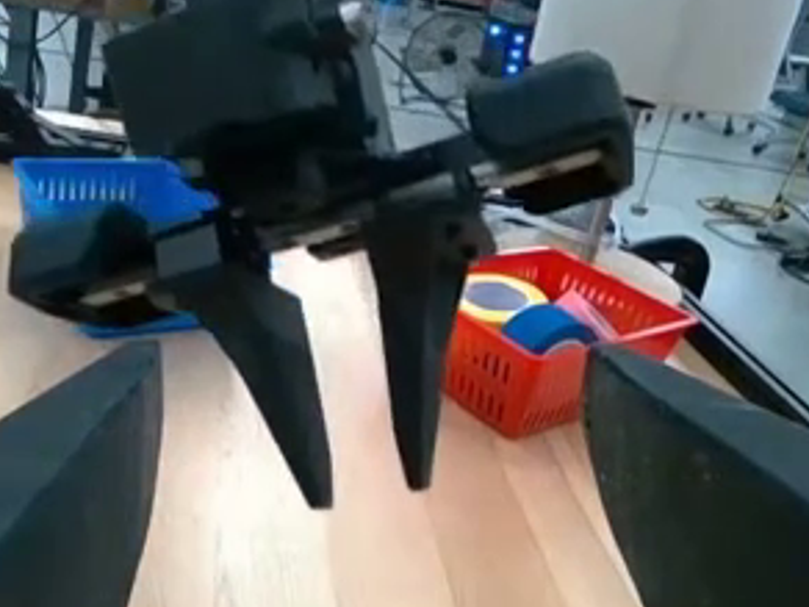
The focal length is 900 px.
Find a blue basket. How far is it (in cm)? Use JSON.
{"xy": [76, 176], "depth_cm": 61.8}
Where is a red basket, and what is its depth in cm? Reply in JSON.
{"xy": [513, 386], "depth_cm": 45.5}
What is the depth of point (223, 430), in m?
0.43
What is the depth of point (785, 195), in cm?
416.6
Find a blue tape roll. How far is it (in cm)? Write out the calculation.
Location: (544, 328)
Edges: (506, 335), (582, 322)
Apparent span = √((582 − 506)² + (335 − 322)²) = 77 px
True span ≈ 4.0 cm
Depth = focal length × true span ÷ apparent span = 900 × 4.0 ÷ 77 = 46.8 cm
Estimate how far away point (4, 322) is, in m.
0.48
